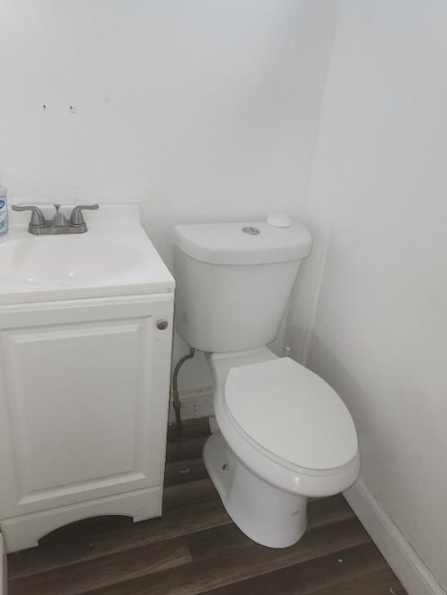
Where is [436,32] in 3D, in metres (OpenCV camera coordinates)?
(0.49, -0.61, 1.13)

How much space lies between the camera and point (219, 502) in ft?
5.15

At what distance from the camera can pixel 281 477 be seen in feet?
3.81

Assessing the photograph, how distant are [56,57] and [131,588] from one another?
141 centimetres

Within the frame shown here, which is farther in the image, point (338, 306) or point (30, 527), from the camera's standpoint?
point (338, 306)

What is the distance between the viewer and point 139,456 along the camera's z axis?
137 centimetres

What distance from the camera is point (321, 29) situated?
1487 millimetres

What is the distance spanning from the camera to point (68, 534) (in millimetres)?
1431

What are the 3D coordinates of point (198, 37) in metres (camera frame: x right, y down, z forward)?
(-0.07, -0.72, 1.38)

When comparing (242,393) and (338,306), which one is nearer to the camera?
(242,393)

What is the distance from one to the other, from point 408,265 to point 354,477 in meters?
0.57

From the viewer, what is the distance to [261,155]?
1584mm

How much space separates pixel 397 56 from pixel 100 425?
123 cm

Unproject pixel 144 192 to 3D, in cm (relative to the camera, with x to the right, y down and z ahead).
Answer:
(-24, -32, 151)

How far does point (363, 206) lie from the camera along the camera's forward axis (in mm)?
1442

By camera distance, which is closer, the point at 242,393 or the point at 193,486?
the point at 242,393

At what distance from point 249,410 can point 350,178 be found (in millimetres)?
764

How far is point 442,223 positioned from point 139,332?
2.54 ft

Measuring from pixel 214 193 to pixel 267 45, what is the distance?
1.47ft

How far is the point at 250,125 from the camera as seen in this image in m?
1.53

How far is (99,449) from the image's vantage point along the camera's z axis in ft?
4.29
